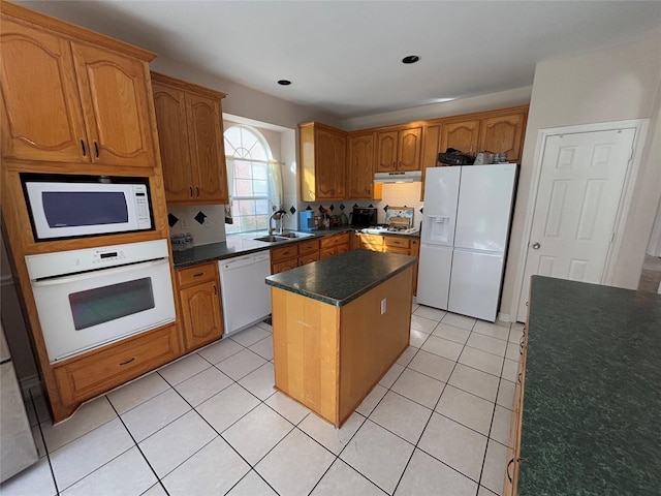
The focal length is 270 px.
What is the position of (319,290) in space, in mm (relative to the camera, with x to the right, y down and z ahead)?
(-63, 251, 1567)

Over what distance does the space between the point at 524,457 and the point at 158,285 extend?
7.49 ft

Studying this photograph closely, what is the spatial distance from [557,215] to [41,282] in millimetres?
4065

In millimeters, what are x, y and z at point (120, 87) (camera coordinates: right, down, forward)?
(-1367, -1045, 1741)

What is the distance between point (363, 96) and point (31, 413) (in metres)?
4.16

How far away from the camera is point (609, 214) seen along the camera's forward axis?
7.90 feet

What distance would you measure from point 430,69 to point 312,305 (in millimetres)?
2528

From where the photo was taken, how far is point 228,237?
3.45 meters

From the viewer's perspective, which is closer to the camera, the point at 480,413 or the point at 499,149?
the point at 480,413

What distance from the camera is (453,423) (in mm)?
1720

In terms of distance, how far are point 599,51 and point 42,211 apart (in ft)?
13.9

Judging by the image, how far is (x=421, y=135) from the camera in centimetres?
356

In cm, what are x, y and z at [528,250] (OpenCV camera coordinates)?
(207, 3, 280)

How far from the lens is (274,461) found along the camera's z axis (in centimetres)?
148

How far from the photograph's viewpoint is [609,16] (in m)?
1.80

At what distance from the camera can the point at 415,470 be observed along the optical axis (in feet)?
4.68

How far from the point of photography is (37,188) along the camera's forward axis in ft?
4.98

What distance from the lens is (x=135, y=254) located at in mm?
1895

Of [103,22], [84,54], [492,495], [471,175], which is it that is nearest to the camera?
[492,495]

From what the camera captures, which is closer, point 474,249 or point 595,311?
point 595,311

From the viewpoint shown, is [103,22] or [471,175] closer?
[103,22]

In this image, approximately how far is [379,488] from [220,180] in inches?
106

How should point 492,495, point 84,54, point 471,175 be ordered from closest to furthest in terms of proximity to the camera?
1. point 492,495
2. point 84,54
3. point 471,175
